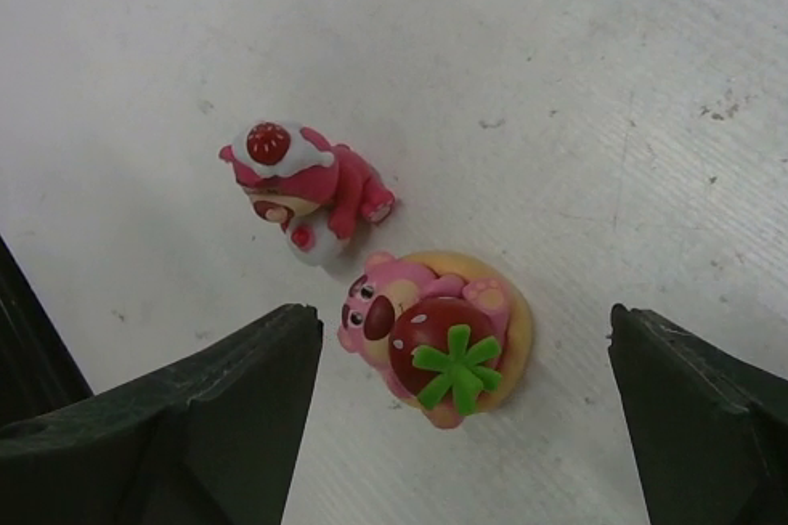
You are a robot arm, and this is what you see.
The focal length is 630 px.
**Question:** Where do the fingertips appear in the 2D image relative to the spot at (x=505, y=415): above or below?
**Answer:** above

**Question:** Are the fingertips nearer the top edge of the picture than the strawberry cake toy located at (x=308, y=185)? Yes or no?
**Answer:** no

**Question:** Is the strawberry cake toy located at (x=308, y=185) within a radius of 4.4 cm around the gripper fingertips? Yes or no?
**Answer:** no

